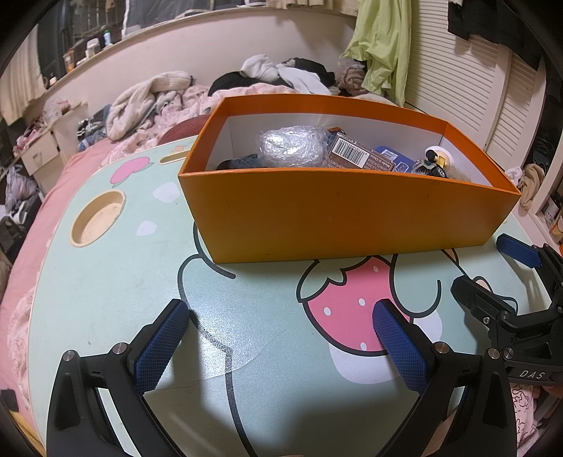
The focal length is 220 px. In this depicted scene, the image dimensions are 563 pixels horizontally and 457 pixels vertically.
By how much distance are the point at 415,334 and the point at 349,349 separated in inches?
1.61

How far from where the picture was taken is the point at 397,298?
0.389 feet

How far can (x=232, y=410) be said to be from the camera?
0.079m

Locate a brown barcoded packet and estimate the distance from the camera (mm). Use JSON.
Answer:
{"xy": [362, 156], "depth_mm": 151}

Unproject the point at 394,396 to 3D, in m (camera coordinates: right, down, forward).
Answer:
(0.061, 0.085, 0.080)

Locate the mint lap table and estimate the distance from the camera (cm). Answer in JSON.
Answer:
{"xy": [148, 281], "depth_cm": 12.6}

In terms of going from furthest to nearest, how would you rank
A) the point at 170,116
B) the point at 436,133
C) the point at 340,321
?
the point at 170,116 > the point at 436,133 > the point at 340,321

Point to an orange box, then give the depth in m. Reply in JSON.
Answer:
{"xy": [338, 214], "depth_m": 0.105}

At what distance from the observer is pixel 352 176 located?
8.6cm

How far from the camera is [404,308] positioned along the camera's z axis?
11.4 cm

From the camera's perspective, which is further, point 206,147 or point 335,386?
point 206,147

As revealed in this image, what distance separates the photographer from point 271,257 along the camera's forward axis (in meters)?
0.133

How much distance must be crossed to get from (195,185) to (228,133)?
11.8 centimetres

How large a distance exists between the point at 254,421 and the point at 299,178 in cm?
11.6

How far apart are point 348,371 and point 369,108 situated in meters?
0.216

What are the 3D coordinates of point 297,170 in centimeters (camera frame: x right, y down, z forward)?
(0.7, -2.7, 8.4)

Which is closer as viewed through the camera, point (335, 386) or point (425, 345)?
point (425, 345)

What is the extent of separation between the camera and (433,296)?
4.62 inches

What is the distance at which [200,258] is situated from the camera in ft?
0.453

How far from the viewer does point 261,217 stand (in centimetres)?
10.5
